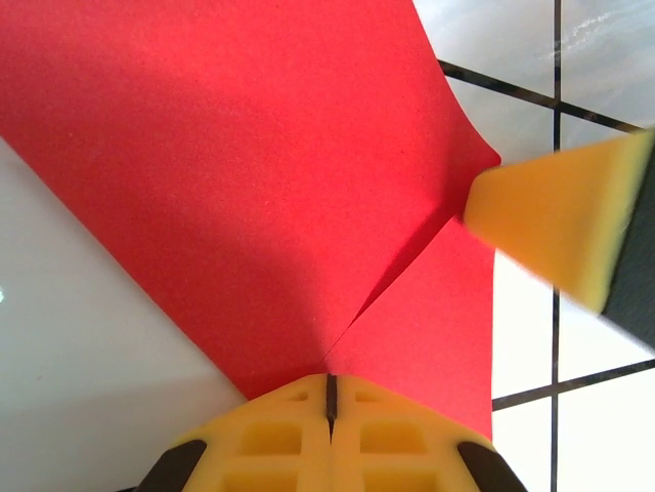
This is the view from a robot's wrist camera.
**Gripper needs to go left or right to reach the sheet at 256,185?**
left

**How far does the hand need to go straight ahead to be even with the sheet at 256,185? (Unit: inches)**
0.6 in

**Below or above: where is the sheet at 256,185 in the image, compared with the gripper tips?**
above

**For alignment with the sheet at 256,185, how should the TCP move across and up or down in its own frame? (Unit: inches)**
0.7 in to the left; 1.8 in up

